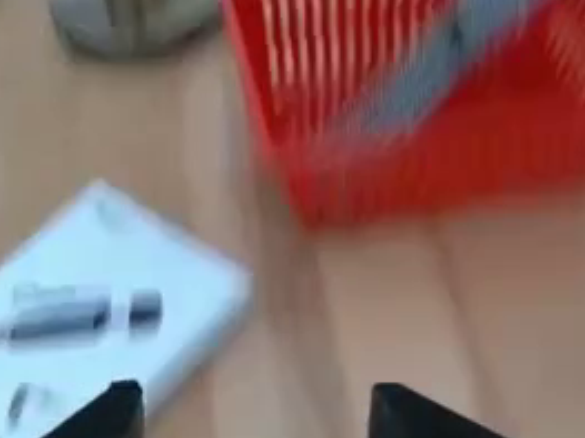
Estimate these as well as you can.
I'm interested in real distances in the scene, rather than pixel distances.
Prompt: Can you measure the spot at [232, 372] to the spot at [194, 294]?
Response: approximately 0.031 metres

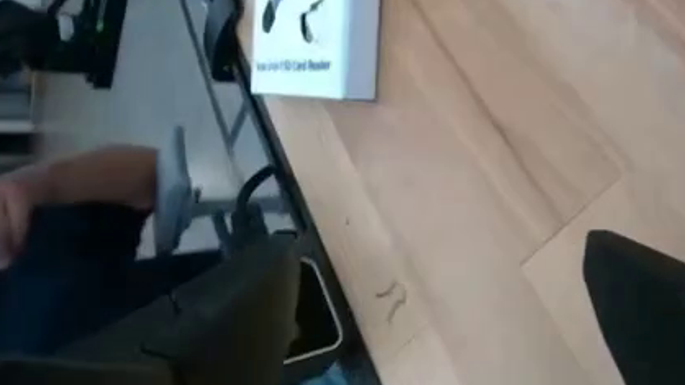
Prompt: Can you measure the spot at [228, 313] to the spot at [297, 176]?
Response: approximately 0.196 metres

